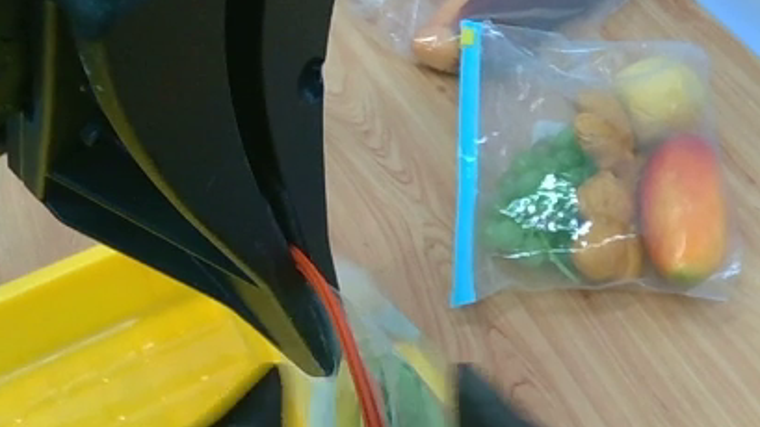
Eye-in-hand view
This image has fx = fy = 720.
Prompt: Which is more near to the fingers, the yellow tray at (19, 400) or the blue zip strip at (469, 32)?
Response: the yellow tray

